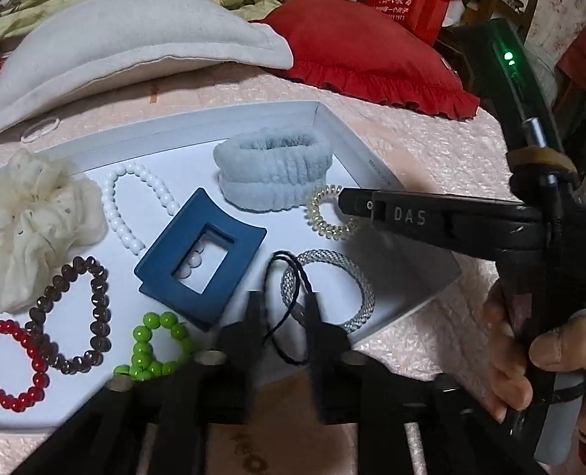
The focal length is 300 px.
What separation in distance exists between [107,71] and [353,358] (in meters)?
0.33

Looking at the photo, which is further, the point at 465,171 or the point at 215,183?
the point at 465,171

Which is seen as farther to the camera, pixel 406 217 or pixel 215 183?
pixel 215 183

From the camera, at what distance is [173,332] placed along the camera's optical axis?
146 mm

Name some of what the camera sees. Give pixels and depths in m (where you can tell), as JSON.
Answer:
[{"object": "black cord hair tie", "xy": [284, 298]}, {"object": "white pillow", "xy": [138, 41], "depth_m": 0.237}, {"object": "cream scrunchie", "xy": [31, 215], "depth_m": 0.136}, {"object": "clear ring", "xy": [41, 128]}]

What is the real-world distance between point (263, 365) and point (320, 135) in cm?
15.5

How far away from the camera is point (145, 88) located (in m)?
0.30

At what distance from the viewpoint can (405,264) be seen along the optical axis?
21.0 centimetres

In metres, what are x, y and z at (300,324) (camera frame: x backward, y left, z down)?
(-0.170, -0.004, 0.051)

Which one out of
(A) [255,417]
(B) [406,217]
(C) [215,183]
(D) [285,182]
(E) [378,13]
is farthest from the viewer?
(E) [378,13]

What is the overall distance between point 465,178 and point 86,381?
1.277 ft

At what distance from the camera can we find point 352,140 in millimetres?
248

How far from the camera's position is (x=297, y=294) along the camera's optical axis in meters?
0.18

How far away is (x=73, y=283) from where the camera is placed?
0.15 m

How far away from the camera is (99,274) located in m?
0.15

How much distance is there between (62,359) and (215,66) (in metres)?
0.37

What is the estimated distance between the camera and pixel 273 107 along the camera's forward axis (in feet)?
0.84

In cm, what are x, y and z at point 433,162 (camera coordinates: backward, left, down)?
(-30.1, -15.8, -8.2)
